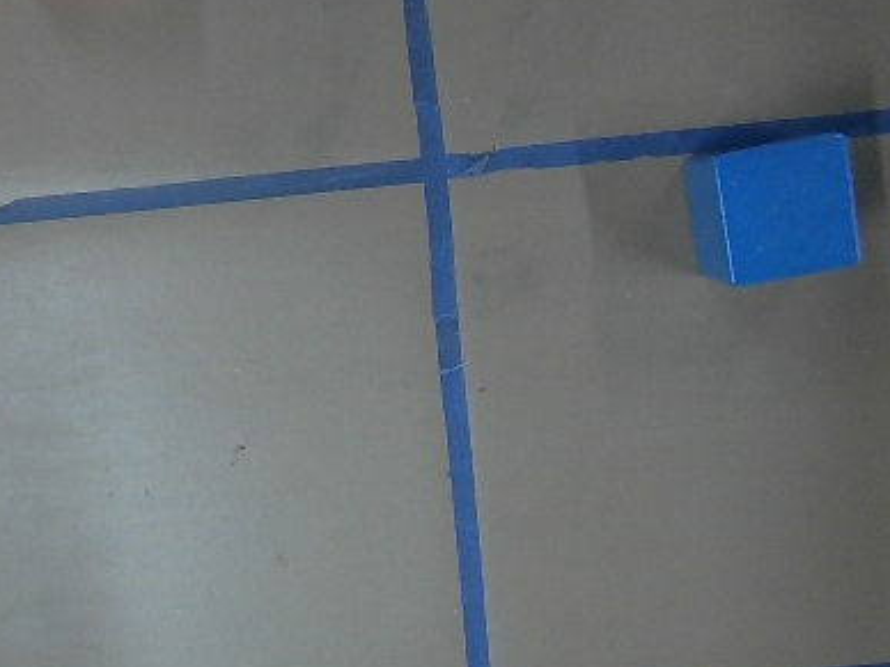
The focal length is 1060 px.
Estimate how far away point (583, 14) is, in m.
0.426
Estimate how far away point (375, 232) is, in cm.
44.1
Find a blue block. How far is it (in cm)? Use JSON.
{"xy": [771, 209], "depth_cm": 38.8}
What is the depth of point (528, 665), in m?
0.473
